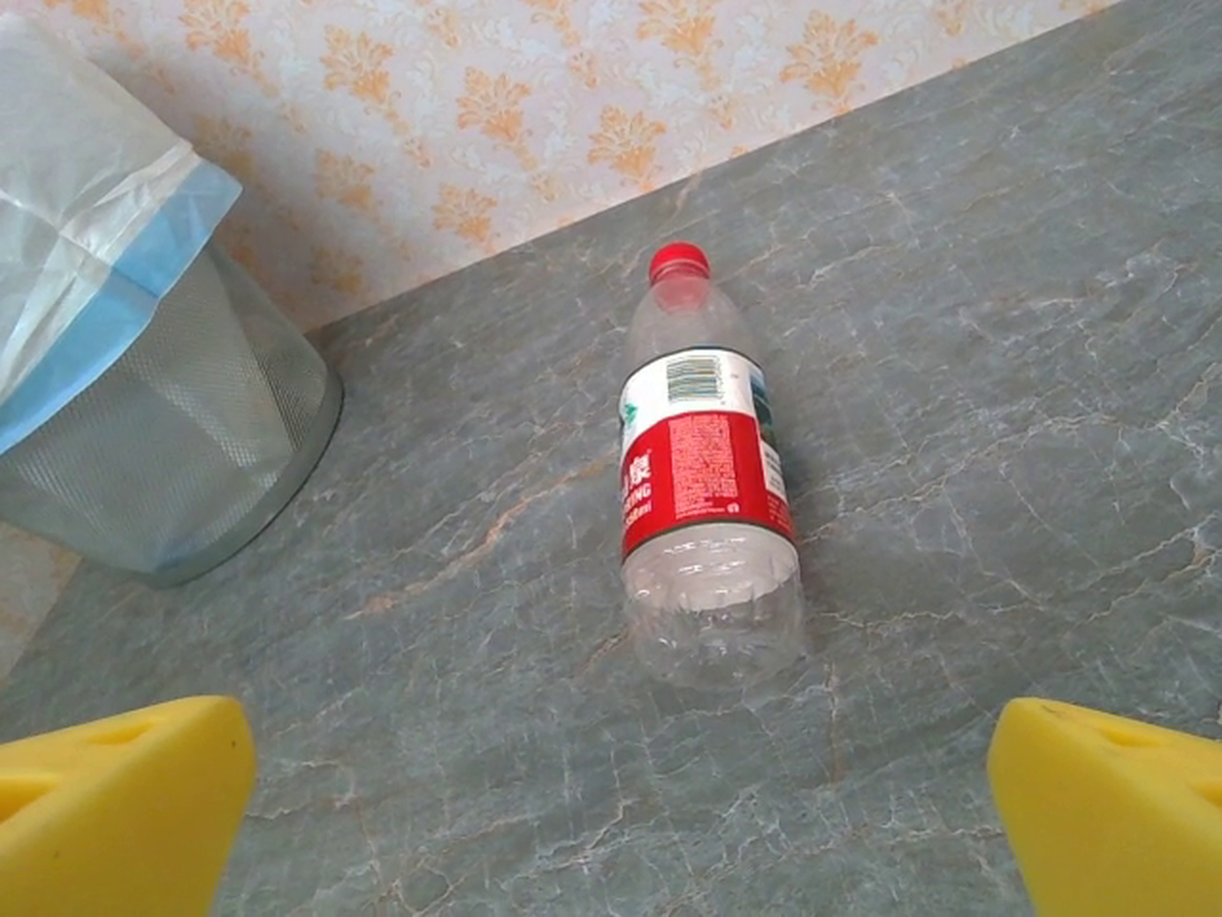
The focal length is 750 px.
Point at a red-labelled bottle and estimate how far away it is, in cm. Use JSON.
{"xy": [715, 606], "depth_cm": 25.2}
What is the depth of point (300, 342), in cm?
54.2
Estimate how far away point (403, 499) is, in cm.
45.1
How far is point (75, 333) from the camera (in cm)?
38.2
